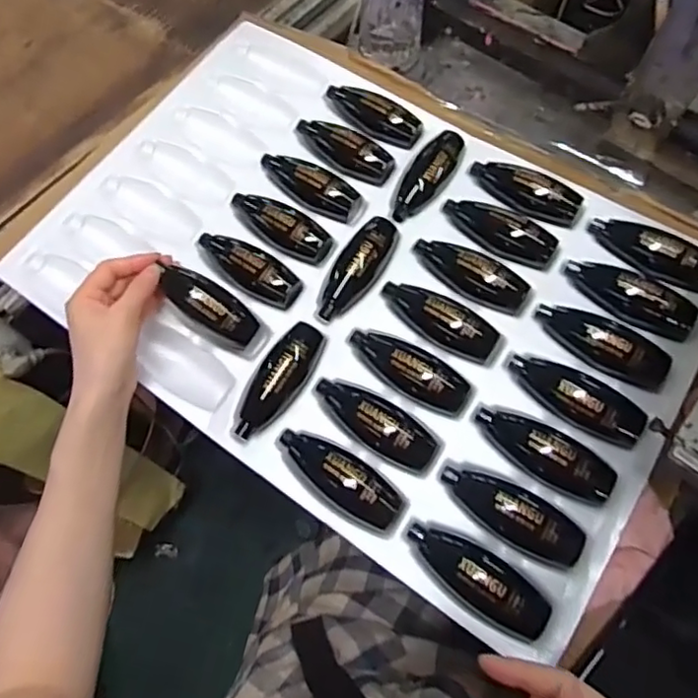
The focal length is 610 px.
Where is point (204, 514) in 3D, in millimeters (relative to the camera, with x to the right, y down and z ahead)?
(-327, 365, 1403)

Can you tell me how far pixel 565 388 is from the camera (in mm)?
466

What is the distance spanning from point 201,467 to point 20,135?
0.889 metres

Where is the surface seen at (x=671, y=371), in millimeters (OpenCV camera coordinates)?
(249, 15, 484)

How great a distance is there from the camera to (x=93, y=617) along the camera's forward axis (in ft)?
1.430

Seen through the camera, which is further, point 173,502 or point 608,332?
point 173,502

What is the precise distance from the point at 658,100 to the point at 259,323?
1.287ft

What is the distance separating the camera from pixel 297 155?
22.39 inches

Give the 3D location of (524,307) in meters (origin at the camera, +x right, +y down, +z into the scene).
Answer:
(0.146, -0.037, 0.507)

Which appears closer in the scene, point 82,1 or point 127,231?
point 127,231

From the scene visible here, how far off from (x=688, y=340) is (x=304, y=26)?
0.581m

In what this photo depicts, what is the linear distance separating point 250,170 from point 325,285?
14.3 cm

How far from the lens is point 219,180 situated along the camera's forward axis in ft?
1.855

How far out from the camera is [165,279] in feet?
1.650

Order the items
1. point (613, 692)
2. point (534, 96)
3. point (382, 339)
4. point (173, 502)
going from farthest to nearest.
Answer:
point (173, 502) > point (613, 692) > point (534, 96) > point (382, 339)

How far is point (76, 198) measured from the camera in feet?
1.845

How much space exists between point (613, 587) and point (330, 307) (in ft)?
0.950

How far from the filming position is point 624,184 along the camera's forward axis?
0.578m

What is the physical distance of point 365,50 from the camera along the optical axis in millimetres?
632

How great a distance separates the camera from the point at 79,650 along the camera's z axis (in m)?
0.424

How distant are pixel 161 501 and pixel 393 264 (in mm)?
854

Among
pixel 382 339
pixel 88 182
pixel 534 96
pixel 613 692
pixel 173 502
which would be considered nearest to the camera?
pixel 382 339

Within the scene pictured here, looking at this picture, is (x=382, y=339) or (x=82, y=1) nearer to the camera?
(x=382, y=339)
